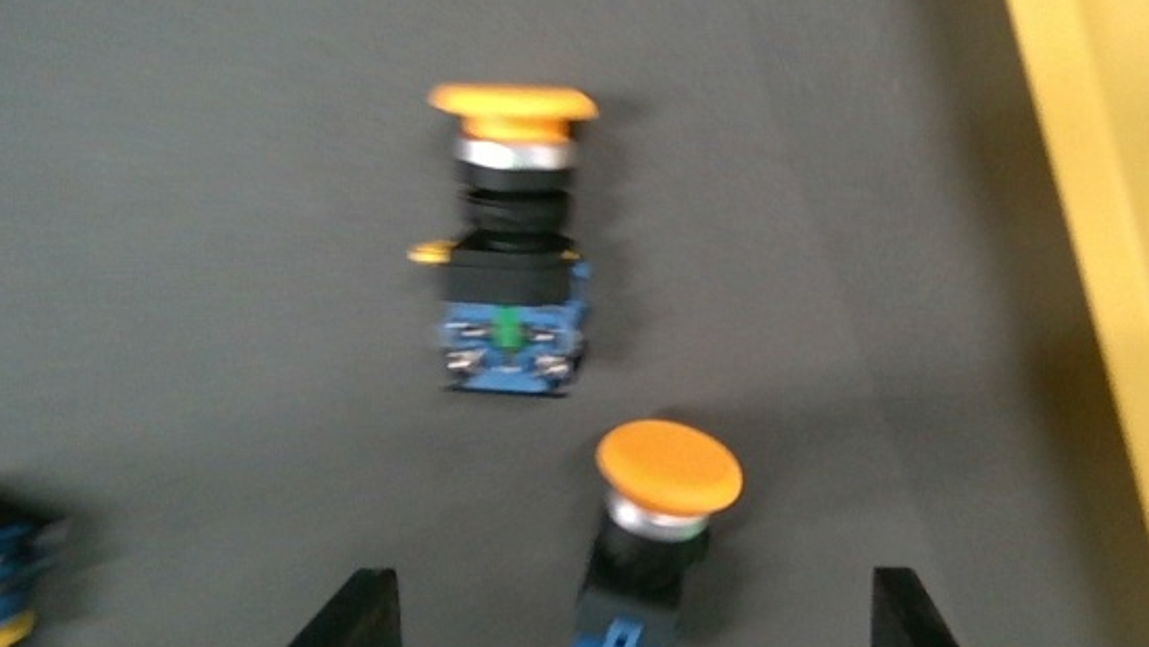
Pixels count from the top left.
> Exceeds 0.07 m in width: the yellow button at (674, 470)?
No
